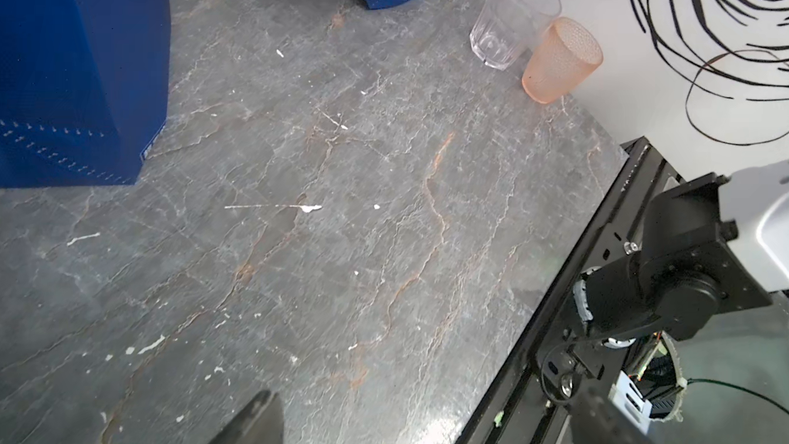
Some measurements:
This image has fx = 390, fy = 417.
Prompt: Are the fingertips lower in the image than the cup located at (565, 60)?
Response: Yes.

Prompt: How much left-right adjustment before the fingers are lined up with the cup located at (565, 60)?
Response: Centering the tool tip on the cup located at (565, 60) calls for a sideways translation of 0.161 m to the right.

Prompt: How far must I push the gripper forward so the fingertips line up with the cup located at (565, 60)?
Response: Along where the gripper points, the separation between its tips and the cup located at (565, 60) is 0.402 m.

